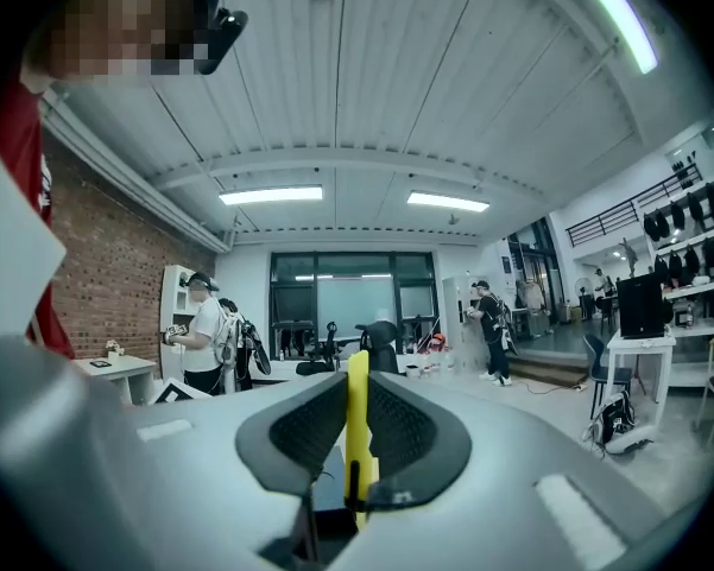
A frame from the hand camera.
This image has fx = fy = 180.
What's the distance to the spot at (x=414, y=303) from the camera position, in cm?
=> That's 363.9 centimetres.
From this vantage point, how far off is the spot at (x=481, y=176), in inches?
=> Approximately 68.1 inches.
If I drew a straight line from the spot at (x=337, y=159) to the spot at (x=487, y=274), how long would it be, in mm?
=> Close to 3848 millimetres.
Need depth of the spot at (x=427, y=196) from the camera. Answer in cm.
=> That's 182.5 centimetres.
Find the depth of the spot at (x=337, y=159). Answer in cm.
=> That's 152.1 centimetres.
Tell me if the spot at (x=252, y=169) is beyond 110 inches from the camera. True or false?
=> False
